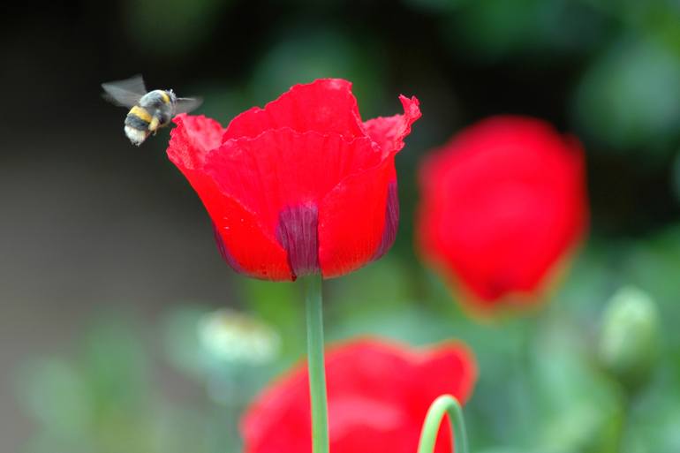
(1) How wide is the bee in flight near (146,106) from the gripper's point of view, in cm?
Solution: The span of the bee in flight near (146,106) from edge to edge is 2.8 cm.
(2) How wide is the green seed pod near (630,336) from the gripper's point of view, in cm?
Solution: The span of the green seed pod near (630,336) from edge to edge is 2.1 cm.
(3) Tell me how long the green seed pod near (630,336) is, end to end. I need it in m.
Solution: End to end, the green seed pod near (630,336) spans about 0.036 m.
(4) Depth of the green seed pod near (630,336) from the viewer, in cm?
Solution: The range from the camera to the green seed pod near (630,336) is 62.1 cm.
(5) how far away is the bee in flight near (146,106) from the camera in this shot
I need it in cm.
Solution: The distance from the camera to the bee in flight near (146,106) is 53.8 cm.
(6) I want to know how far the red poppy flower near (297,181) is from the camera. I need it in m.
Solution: The z-distance from the camera to the red poppy flower near (297,181) is 0.449 m.
